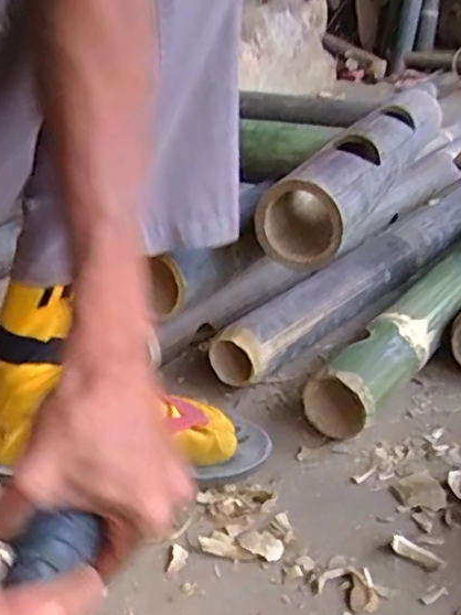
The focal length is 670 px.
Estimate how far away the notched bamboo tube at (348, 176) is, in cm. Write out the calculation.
Endpoints: (426, 82), (273, 260)
Real size ≈ 24.2 cm
Size in the image = √((426 - 273)² + (260 - 82)²) = 235 px
Depth = focal length · real size / size in the image = 670 · 24.2 / 235 = 69.0 cm
